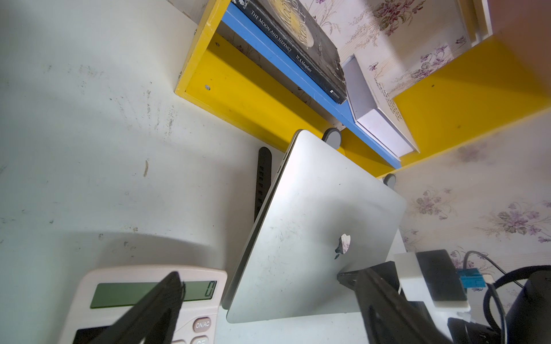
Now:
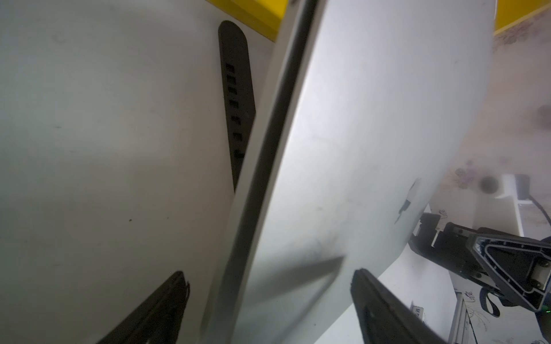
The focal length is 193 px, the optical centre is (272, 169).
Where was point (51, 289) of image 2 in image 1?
[188, 242]
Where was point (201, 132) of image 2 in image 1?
[244, 196]
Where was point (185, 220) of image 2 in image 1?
[232, 233]
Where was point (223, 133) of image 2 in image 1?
[253, 198]
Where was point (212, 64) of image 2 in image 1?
[253, 165]
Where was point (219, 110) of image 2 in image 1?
[253, 187]
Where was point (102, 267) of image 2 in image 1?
[202, 241]
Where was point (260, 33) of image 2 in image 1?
[279, 150]
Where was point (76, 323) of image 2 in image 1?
[192, 258]
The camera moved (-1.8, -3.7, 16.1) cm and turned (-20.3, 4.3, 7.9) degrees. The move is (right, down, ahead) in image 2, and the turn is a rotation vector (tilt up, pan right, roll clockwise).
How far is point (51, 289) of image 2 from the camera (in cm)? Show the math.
In image 1: (188, 242)
Lens distortion: small, but non-square pixels can throw off triangulation
Depth by eye ~ 8.3 cm
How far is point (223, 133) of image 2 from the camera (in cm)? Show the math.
In image 1: (253, 198)
Lens distortion: small
Without the rotation = (253, 198) rotated by (20.3, -4.3, -7.9) degrees = (237, 132)
Disparity in x = 237 - 223 = 14 px
Pixels from centre = 237 - 272 = -35 px
Depth = (focal length * move right - pixels from centre * move ahead) / disparity = (193 * (-1.8) - (-35) * 16.1) / 14 = (-347.4 - (-563.5)) / 14 = 216.1 / 14 = 15.4 cm
